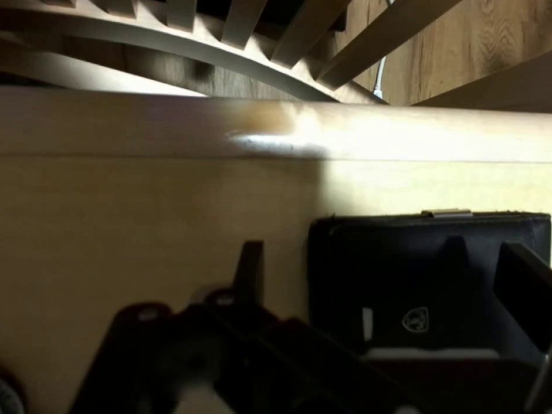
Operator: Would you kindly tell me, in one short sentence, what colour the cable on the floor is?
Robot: The cable on the floor is white.
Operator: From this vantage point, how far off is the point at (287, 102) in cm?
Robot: 18.2
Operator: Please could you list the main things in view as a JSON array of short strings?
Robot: ["wooden table", "black wallet-like case with a shield emblem", "slatted wooden chair", "wood-look floor", "white cable", "dark gripper parts"]
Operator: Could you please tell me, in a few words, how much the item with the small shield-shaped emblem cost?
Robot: Sorry, the photo can't show that.
